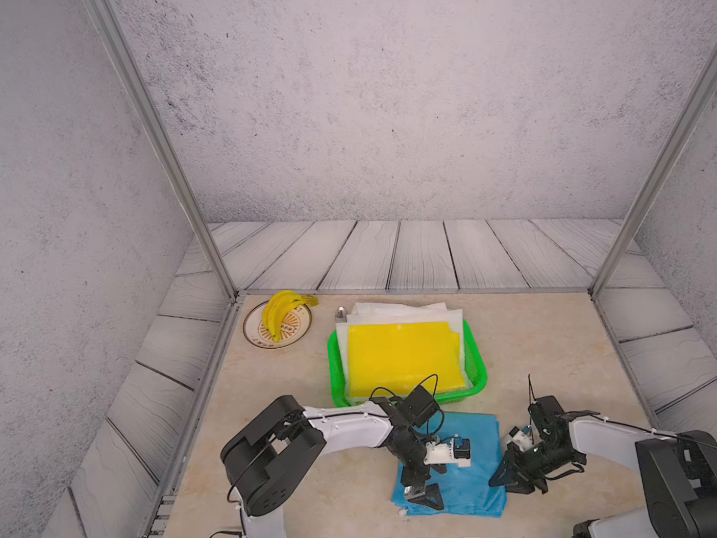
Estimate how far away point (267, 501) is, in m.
0.474
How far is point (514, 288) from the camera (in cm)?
126.3
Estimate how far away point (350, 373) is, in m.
0.932
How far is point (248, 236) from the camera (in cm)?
111.8
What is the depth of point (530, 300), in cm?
122.0
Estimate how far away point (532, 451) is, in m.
0.775
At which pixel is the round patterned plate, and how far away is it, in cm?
(296, 324), 114.6 cm
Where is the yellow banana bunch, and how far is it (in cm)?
(279, 302), 112.4 cm
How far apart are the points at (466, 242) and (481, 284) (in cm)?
18.3
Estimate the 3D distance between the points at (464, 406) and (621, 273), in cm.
64.2
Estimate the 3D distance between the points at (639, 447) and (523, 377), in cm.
55.0
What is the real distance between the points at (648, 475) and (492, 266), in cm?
81.8
